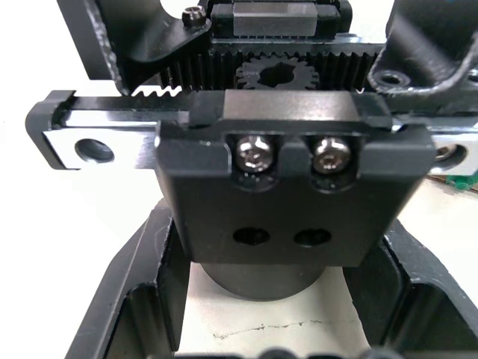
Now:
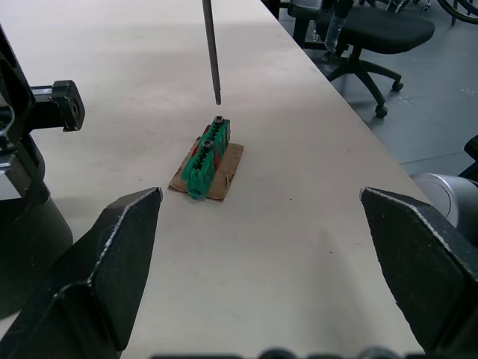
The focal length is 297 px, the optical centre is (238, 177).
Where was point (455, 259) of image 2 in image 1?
on the gripper
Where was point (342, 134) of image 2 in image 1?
out of view
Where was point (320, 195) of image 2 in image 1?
out of view
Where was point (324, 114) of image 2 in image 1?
out of view
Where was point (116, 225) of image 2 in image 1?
on the gripper
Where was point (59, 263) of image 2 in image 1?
on the gripper
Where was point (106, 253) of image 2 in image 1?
on the gripper
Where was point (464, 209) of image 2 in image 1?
out of view
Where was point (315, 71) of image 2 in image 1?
out of view
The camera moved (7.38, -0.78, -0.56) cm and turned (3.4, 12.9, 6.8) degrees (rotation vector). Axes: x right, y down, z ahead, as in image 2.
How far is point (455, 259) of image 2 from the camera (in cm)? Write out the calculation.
Same point in image 1: it moves with the camera, so can't triangulate
Depth by eye ≈ 5.9 cm
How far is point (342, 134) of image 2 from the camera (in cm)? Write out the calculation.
Same point in image 1: out of view, so can't triangulate
Depth by eye ≈ 17.2 cm
